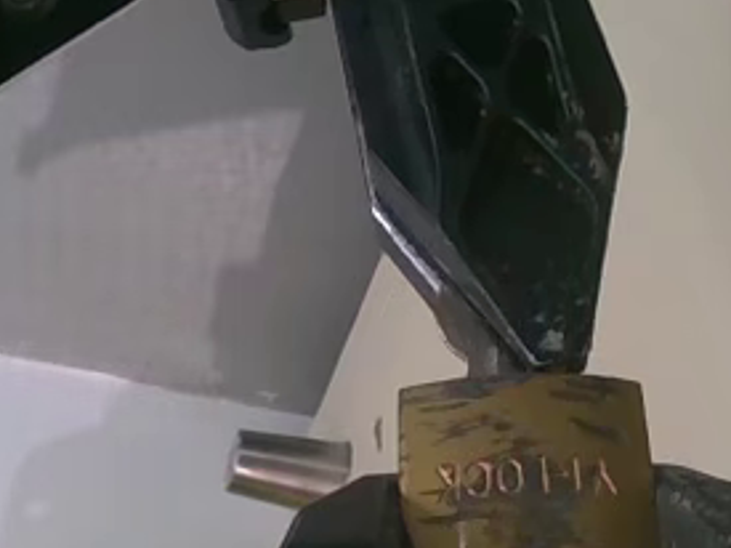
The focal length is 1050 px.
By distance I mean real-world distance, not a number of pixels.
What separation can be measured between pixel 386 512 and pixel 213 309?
739 mm

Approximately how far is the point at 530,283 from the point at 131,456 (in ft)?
2.402

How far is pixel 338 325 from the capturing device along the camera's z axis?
0.828 metres

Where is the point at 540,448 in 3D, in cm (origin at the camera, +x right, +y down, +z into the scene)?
(1.6, 1.6, 9.3)

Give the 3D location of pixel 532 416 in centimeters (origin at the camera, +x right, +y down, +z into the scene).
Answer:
(1.5, 1.3, 9.4)

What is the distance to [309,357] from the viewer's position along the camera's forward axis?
33.19 inches

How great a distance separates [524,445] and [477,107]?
1.48 inches

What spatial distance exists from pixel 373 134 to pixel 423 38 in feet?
0.037

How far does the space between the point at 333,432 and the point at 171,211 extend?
199mm

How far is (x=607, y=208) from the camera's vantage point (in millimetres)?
109

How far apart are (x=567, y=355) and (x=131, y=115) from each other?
2.173 feet

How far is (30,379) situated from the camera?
83.0cm

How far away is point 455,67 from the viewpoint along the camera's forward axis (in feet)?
0.371

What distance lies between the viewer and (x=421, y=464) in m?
0.093

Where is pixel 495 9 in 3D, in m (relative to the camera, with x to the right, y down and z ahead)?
(0.014, -0.028, 0.116)

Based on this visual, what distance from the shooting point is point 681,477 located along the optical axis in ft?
0.297

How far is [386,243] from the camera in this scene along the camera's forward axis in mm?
119

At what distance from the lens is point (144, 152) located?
0.749 meters
